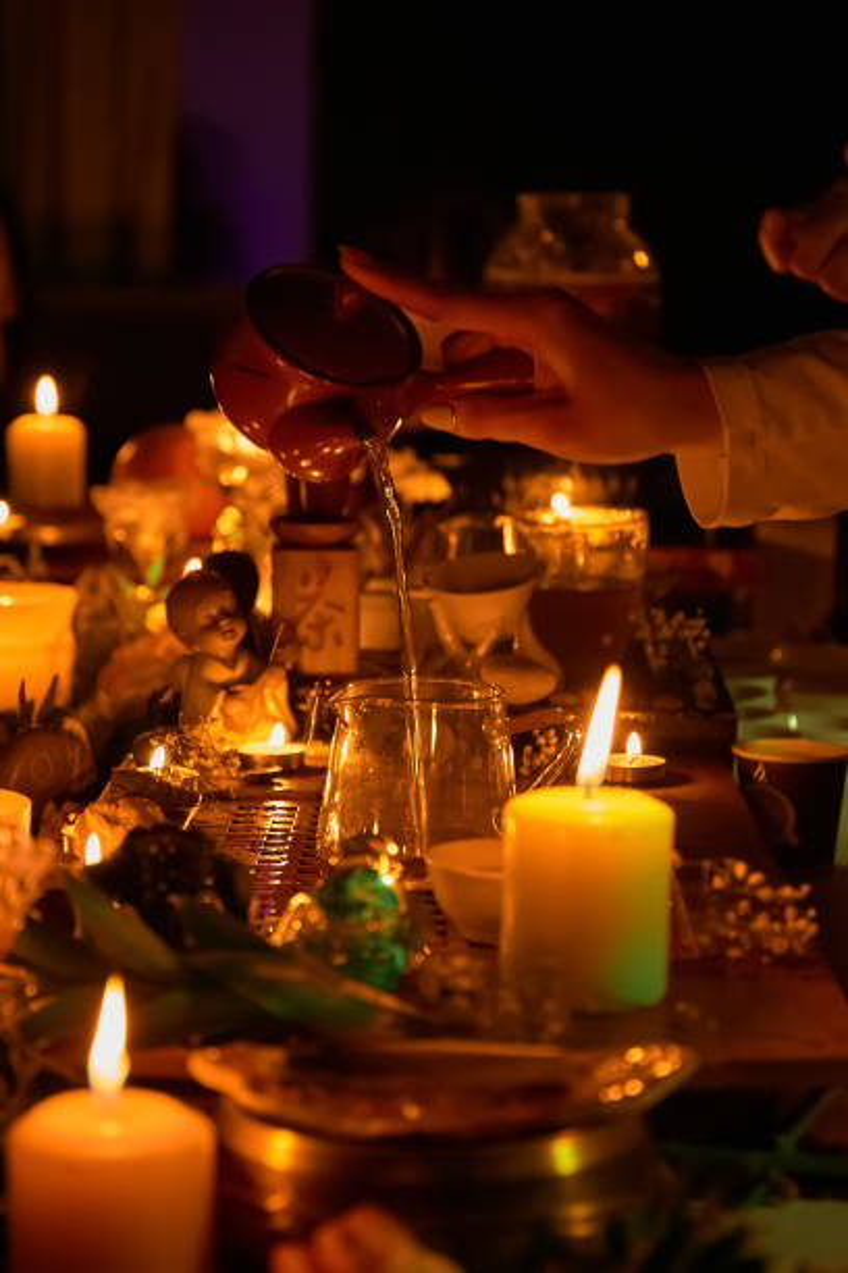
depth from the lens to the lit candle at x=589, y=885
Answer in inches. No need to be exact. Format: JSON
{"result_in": 39}
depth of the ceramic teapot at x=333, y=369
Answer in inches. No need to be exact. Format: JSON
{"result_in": 47}
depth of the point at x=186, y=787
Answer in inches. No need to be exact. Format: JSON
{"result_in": 49}
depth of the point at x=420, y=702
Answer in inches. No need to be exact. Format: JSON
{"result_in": 45}
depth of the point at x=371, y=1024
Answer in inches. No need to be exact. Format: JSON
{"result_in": 36}
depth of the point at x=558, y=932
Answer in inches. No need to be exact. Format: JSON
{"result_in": 39}
